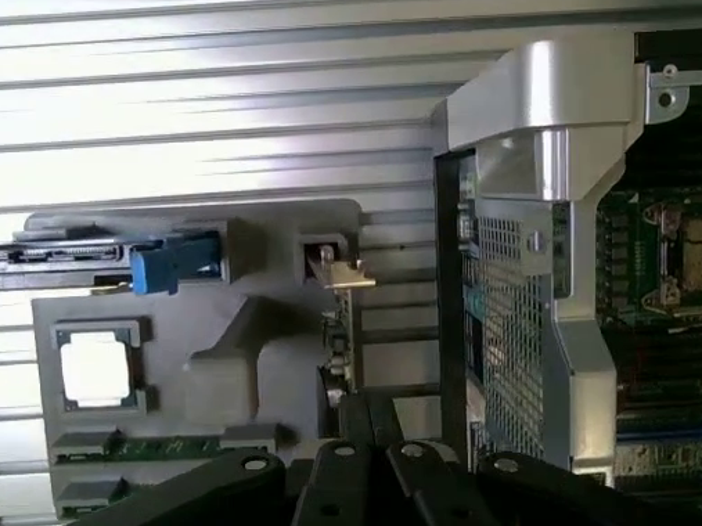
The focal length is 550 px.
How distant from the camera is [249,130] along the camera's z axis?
13.69 inches

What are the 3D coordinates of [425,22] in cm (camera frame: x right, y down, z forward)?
(4.7, -15.2, 34.6)

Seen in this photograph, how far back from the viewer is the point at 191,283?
1.137 ft

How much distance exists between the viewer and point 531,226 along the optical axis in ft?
0.713

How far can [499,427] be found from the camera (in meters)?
0.294

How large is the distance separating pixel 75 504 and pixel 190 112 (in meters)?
0.262

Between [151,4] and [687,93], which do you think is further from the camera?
[151,4]

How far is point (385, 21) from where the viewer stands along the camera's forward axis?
0.344 metres

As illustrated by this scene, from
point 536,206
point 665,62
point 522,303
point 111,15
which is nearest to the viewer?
point 665,62

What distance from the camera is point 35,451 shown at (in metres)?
0.364

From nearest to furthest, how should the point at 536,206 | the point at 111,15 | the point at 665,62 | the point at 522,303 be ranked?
the point at 665,62
the point at 536,206
the point at 522,303
the point at 111,15

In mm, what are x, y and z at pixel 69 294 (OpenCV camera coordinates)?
(-106, 12, 200)

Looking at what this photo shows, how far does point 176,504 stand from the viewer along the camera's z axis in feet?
0.287

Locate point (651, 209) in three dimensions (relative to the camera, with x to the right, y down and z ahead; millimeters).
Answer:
(189, -34, 350)

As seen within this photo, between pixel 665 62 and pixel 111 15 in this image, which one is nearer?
pixel 665 62

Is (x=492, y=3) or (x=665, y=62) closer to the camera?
(x=665, y=62)

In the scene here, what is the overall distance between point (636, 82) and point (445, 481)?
161mm

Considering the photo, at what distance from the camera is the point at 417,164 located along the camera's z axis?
1.167 ft

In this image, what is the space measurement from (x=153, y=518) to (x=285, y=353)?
27.1 cm

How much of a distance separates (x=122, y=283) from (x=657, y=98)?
0.667 ft

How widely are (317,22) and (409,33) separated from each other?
0.192 ft

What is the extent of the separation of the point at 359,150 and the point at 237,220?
0.091m

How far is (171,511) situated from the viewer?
0.282ft
